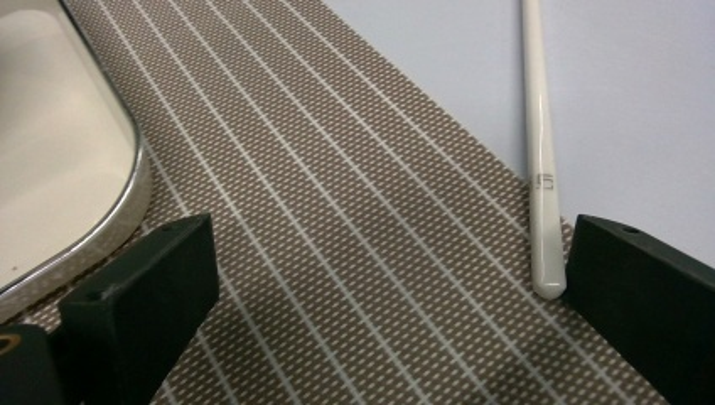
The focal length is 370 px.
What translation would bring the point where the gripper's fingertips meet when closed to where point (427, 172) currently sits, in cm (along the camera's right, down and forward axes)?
(1.3, -1.7, 0.3)

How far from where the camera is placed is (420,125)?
0.125 metres

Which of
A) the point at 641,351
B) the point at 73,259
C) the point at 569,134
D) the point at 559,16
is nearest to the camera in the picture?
the point at 641,351

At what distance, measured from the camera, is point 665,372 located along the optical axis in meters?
0.065

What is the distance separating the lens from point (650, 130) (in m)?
0.120

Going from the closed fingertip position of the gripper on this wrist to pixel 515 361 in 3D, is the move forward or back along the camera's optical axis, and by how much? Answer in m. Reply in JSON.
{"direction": "back", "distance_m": 0.022}

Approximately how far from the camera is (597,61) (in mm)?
134

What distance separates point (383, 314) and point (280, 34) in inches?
4.60

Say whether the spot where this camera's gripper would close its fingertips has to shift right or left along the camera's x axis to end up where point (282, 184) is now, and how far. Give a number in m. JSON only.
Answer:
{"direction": "left", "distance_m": 0.034}

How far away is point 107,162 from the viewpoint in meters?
0.123

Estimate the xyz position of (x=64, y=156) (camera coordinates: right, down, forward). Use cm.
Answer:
(-10.1, -1.6, 12.5)

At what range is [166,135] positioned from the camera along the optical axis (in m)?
0.129

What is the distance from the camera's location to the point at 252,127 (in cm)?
12.8

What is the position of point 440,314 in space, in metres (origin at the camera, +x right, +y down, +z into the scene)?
(0.022, 0.030, 0.097)

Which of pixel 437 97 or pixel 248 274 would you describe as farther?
pixel 437 97

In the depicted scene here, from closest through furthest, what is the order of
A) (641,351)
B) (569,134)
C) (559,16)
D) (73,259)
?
1. (641,351)
2. (73,259)
3. (569,134)
4. (559,16)

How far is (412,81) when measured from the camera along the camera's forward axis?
0.439 feet

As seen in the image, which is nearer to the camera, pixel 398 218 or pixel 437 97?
pixel 398 218

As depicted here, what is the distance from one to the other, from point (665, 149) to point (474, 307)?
84 mm

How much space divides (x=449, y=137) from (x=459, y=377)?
72mm

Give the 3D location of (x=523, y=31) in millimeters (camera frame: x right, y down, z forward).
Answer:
(65, -67, 142)

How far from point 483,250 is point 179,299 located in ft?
0.256

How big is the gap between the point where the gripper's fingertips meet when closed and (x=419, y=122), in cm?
3.9

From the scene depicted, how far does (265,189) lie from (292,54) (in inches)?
2.35

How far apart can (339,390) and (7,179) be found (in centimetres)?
12.9

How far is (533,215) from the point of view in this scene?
0.352 feet

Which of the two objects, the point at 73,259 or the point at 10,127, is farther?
the point at 10,127
